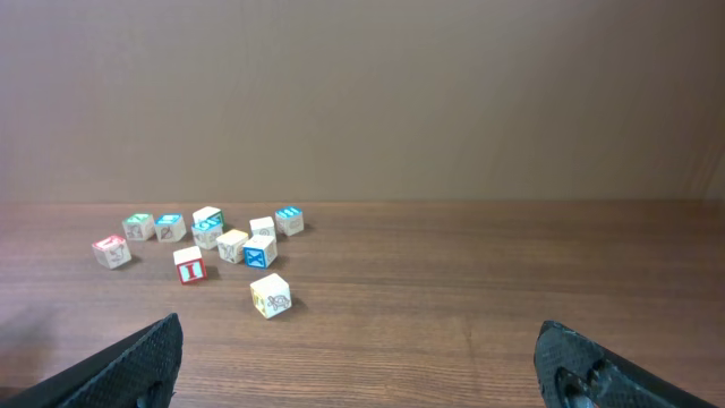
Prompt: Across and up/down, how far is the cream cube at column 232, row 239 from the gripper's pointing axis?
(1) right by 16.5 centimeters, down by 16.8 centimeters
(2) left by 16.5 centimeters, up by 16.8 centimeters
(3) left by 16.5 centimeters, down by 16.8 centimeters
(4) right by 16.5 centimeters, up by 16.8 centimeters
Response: (3)

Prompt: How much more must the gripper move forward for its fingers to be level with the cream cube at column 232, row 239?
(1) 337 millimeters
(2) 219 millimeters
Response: (1)

